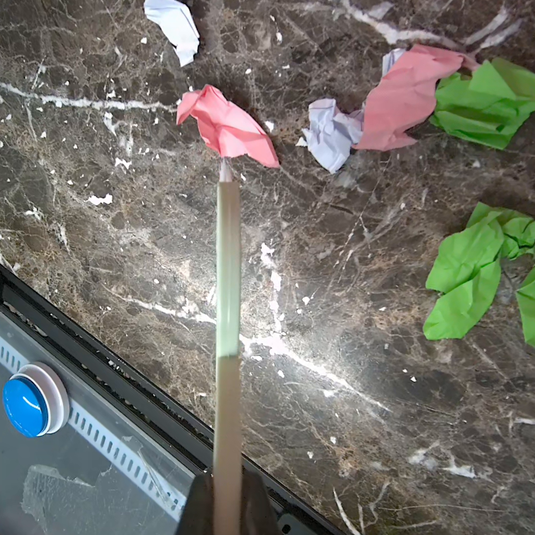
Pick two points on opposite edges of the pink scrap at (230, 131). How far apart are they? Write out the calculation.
Real size ≈ 8.6 cm
Edges: (182, 95), (277, 167)
Size in pixels = √((277 - 182)² + (167 - 95)²) = 119 px
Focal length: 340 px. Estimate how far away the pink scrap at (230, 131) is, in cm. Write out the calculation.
Depth = focal length · real size / size in pixels = 340 · 8.6 / 119 = 24.6 cm
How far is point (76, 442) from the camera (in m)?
0.43
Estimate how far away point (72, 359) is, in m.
0.41
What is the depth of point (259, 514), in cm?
7.6
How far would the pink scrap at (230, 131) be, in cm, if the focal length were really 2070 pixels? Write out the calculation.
Depth = focal length · real size / size in pixels = 2070 · 8.6 / 119 = 149.6 cm
